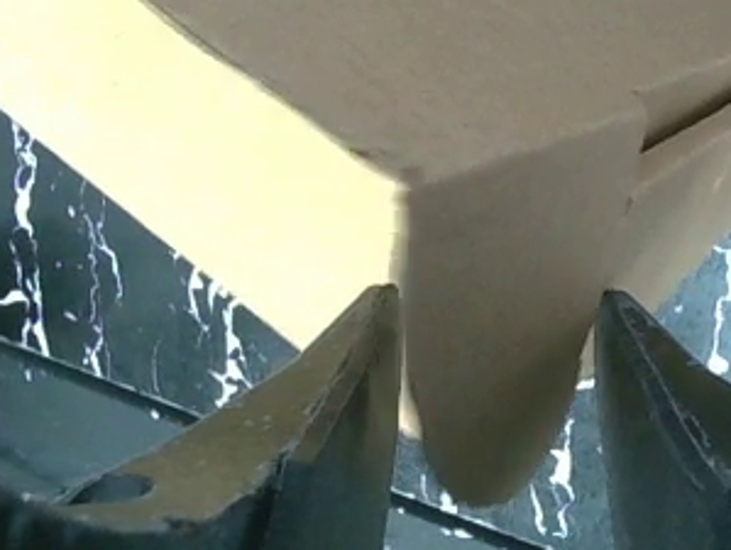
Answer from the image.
Which one is more in the foreground, the point at (x=487, y=275) or the point at (x=86, y=355)?
=> the point at (x=487, y=275)
how much further is the point at (x=248, y=218) than the point at (x=377, y=436) from the cam
=> 1.6 in
Less than 2 in from the camera: is that where the point at (x=671, y=546) is? Write 1 for yes and 0 for no.
=> 0
Has the point at (x=492, y=226) got more than 8 in of space between it and the camera? Write 1 for yes and 0 for no.
=> 0
